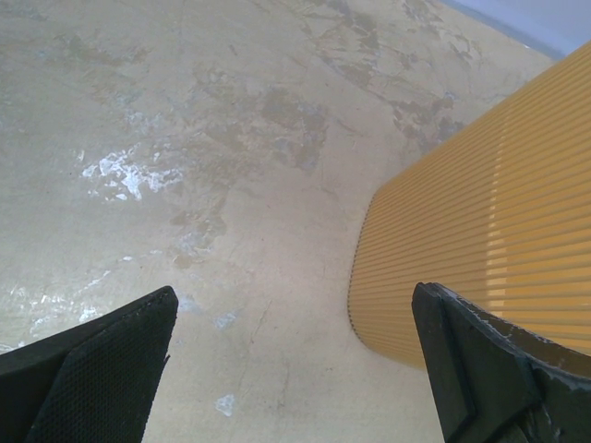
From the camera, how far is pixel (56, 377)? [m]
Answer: 0.081 m
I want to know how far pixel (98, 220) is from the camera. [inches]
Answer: 13.2 in
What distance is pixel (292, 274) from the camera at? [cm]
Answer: 38.1 cm
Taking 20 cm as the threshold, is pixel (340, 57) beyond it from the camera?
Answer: Yes
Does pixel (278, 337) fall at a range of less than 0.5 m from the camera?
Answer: Yes
